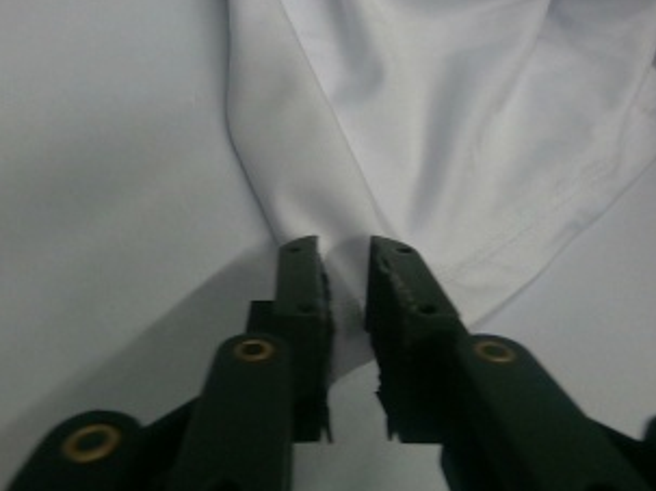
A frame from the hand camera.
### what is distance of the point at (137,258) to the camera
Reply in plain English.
Looks like 10.5 cm.

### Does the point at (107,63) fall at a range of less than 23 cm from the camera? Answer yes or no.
yes

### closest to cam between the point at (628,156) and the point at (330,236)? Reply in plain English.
The nearer one is the point at (330,236).

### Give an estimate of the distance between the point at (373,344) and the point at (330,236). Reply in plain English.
About 2.5 cm.

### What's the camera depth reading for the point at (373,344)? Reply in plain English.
Maybe 9.1 cm.

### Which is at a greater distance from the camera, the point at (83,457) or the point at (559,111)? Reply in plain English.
The point at (559,111) is further.

